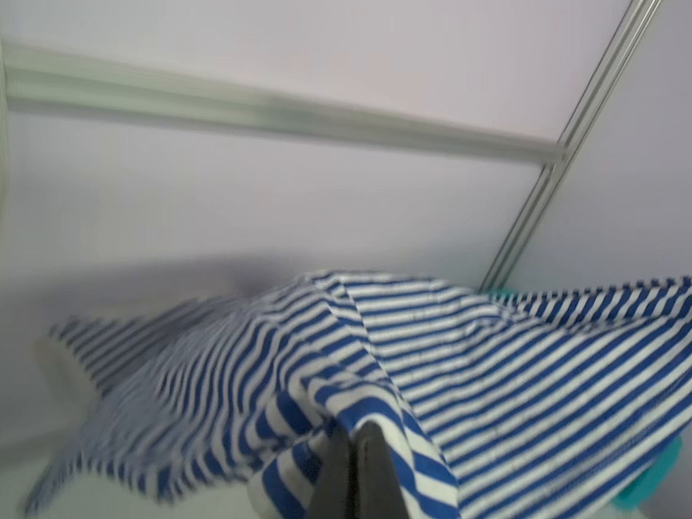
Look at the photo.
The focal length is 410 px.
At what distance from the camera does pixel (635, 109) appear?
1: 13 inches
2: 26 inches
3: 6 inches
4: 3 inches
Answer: 2
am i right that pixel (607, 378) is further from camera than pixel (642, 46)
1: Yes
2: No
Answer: 2
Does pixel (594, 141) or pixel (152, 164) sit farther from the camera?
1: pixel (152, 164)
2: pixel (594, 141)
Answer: 2
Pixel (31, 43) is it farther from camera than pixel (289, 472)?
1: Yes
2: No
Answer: 1
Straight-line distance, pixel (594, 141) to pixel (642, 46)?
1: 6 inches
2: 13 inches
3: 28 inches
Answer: 1
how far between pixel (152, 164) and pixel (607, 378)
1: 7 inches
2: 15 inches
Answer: 2
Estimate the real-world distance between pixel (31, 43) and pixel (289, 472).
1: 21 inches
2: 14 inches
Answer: 2
